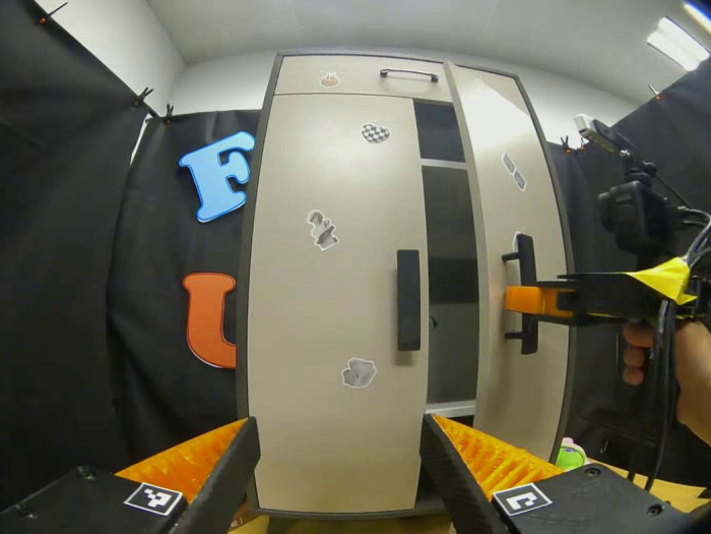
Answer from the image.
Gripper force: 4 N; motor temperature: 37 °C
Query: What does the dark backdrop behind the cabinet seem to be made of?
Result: It seems to be made of black fabric.
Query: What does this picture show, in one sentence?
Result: A gripper with orange fingers faces a pale cabinet, while a hand-held gripper on the right is at the handle of a partly open door.
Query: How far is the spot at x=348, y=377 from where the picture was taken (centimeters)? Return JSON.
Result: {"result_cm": 40.5}
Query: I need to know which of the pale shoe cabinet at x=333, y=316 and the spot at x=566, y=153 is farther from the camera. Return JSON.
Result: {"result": "spot at x=566, y=153"}
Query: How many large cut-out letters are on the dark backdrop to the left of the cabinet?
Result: Two letters
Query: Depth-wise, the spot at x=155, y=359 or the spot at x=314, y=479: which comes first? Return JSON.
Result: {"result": "spot at x=314, y=479"}
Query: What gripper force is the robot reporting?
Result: 4 N
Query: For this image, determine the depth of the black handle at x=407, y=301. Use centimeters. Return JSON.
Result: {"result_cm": 39.9}
